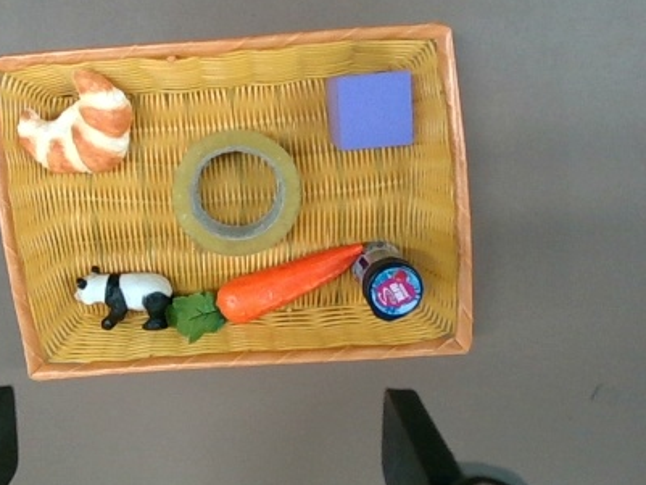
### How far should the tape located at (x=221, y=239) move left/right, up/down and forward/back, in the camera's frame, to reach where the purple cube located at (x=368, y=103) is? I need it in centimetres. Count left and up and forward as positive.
-12.2, +11.4, -3.2

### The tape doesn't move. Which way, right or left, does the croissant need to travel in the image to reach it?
right

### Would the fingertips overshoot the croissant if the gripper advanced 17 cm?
No

